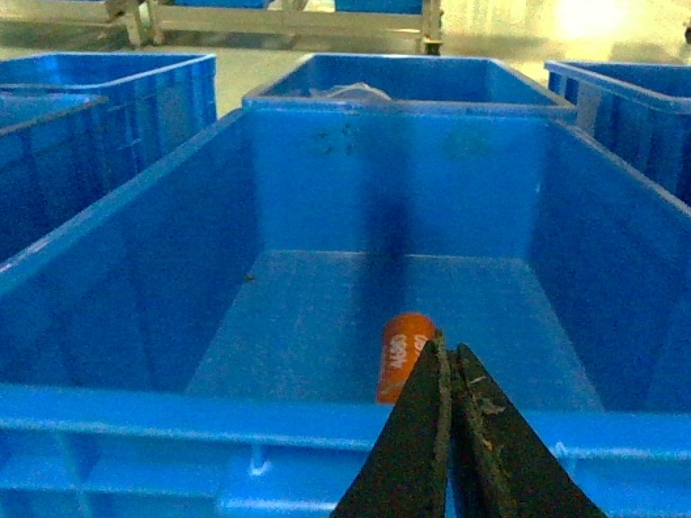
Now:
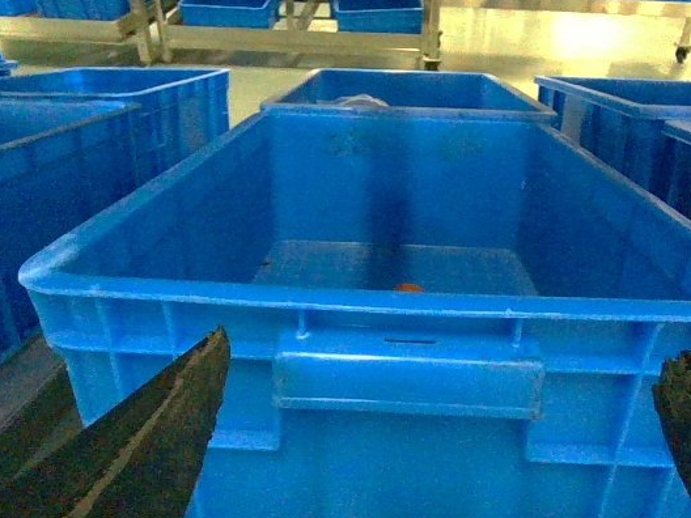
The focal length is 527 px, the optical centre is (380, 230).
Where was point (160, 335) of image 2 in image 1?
[60, 457]
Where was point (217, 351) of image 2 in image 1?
on the gripper
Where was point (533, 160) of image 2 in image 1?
[550, 161]
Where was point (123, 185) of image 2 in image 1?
[89, 189]
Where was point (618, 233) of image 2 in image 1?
[664, 265]
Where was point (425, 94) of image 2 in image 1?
[427, 83]
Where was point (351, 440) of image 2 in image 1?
out of view
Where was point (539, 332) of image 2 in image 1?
[602, 462]
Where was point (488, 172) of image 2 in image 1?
[499, 173]
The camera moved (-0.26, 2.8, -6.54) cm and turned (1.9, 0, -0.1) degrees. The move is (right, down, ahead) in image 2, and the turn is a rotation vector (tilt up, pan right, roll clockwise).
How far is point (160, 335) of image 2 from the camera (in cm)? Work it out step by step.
In image 1: (60, 457)
Lens distortion: small
With the camera's turn undone = (60, 457) rotated by (-1.9, 0, 0.1) degrees = (55, 477)
Disparity in y = 477 - 335 = 142 px
Pixels from centre = 477 - 230 = 247 px
Depth = (focal length * move down - pixels from centre * move ahead) / disparity = (527 * 2.8 - 247 * (-6.54)) / 142 = (1475.6 - (-1615.38)) / 142 = 3090.98 / 142 = 21.8 cm
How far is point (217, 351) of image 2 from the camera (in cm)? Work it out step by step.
In image 1: it moves with the camera, so can't triangulate
Estimated depth ~ 9.8 cm
